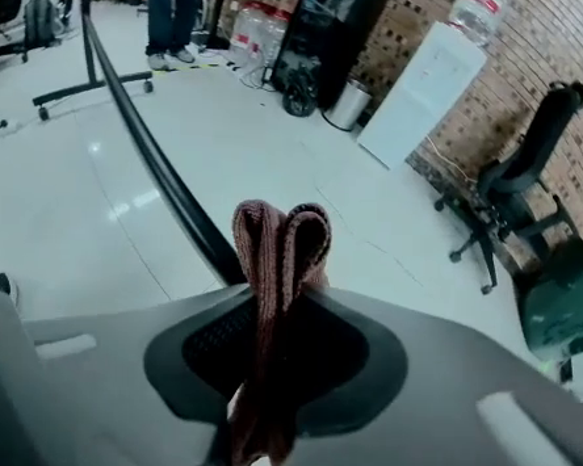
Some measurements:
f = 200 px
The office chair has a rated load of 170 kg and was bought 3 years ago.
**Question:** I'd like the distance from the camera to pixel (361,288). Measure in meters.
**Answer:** 0.575 m

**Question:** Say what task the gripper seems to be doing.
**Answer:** Holding or moving a cloth

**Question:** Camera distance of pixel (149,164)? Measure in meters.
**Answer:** 0.125 m

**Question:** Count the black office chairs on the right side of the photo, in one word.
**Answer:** One

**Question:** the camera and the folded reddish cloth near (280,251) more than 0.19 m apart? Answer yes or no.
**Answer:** No

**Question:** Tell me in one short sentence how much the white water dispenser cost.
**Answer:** I can't tell its price from the photo.

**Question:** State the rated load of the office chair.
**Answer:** 170 kg

